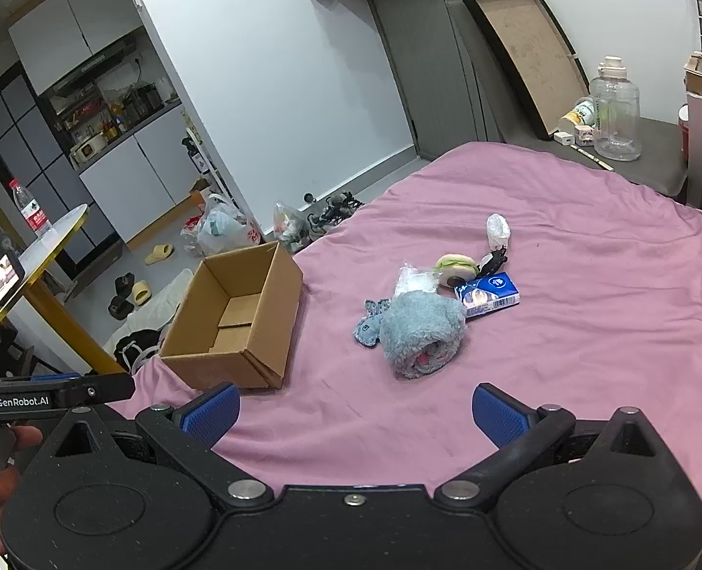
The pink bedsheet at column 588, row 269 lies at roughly 40 centimetres from the camera.
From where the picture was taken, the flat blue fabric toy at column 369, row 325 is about 46 centimetres away.
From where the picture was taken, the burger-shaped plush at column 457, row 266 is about 43 centimetres away.
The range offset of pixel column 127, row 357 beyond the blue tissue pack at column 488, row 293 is 75 centimetres.
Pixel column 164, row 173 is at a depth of 221 centimetres.
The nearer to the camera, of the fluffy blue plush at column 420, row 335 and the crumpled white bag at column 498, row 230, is the fluffy blue plush.
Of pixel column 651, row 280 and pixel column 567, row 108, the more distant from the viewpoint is pixel column 567, row 108.
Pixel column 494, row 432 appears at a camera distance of 11 centimetres.
